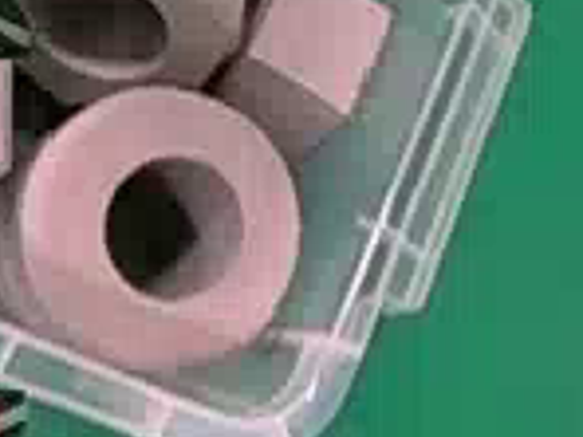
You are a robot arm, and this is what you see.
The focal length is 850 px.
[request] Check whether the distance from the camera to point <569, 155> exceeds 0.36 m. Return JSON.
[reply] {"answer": true}
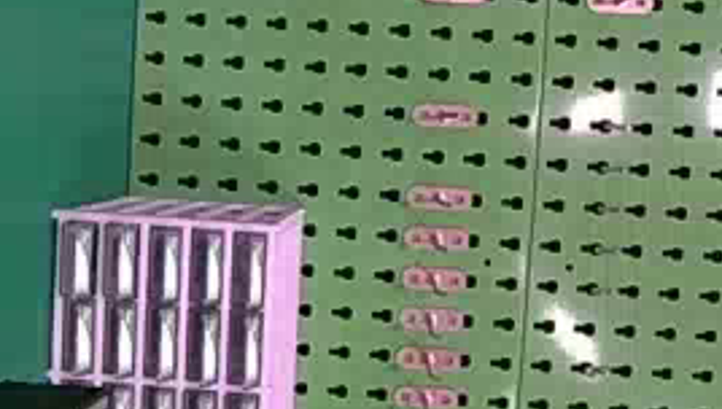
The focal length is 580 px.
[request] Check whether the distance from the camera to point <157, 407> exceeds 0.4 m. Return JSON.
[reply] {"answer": true}
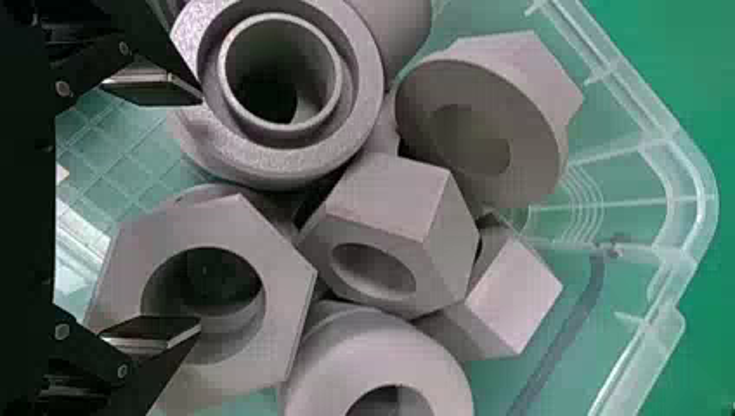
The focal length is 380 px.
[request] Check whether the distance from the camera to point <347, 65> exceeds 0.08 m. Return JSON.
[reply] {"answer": true}
